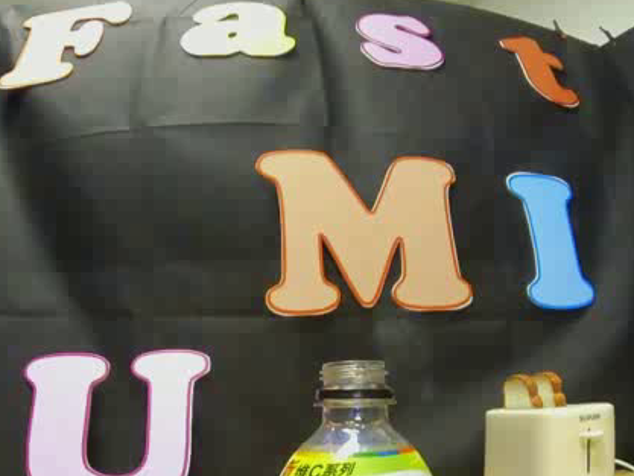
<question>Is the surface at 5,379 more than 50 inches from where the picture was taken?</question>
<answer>No.</answer>
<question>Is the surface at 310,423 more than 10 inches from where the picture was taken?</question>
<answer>Yes.</answer>
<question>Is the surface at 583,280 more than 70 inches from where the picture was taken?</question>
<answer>No.</answer>
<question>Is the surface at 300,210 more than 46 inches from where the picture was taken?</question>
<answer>No.</answer>
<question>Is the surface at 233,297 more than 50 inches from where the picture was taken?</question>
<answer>No.</answer>
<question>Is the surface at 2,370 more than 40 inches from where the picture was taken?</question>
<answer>No.</answer>
